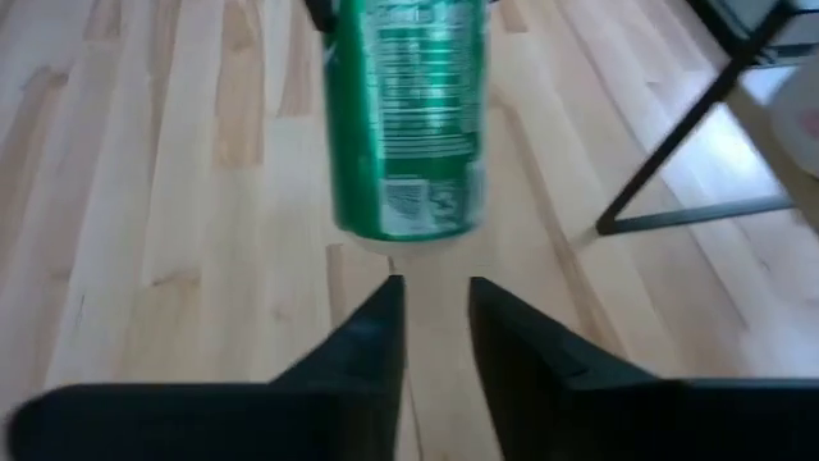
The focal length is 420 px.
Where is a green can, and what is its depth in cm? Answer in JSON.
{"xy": [405, 45], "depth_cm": 14.0}
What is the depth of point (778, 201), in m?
0.327
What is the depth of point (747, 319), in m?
0.281
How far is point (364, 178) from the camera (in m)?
0.159
